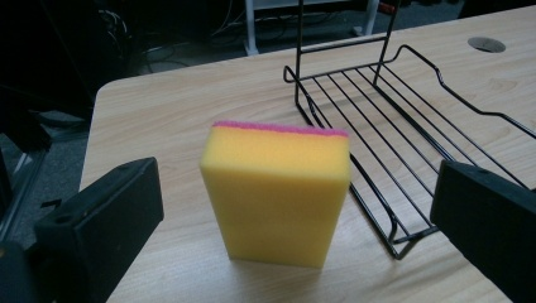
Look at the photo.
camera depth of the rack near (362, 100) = 32.7 cm.
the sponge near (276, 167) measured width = 6.6 cm.
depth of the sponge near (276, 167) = 12.4 cm.
